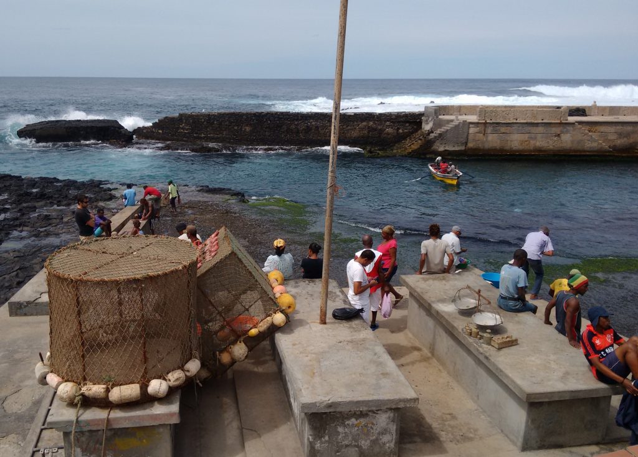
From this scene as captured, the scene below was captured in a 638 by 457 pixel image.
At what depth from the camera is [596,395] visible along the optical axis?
15.6 feet

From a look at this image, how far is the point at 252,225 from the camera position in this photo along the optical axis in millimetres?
17000

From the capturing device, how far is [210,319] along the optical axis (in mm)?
5484

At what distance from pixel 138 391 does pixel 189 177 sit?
2544 cm

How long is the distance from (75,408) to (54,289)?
3.40ft

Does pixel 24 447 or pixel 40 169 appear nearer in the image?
pixel 24 447

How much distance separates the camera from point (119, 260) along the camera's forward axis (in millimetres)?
4895

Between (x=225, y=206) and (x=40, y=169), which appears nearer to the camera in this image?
(x=225, y=206)

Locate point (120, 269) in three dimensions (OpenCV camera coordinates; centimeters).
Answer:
(-180, 38, 461)

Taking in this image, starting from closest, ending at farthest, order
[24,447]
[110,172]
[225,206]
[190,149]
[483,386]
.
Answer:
1. [24,447]
2. [483,386]
3. [225,206]
4. [110,172]
5. [190,149]

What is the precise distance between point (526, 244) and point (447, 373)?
440 centimetres

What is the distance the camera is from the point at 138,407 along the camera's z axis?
4.35 meters

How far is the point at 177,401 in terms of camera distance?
4449mm

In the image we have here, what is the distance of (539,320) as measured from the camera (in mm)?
6051

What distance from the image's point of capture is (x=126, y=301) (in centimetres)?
432

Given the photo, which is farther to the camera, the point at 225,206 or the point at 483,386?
the point at 225,206

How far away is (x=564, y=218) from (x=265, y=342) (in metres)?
16.9

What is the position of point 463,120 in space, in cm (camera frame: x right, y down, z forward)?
(975, -731, 3441)

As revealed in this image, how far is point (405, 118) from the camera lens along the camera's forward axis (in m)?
38.2

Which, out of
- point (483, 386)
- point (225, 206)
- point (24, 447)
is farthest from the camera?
point (225, 206)

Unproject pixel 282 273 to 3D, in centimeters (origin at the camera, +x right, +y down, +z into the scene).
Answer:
(-55, 68, 764)

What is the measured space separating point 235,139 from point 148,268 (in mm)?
37865

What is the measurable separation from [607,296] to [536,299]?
11.5ft
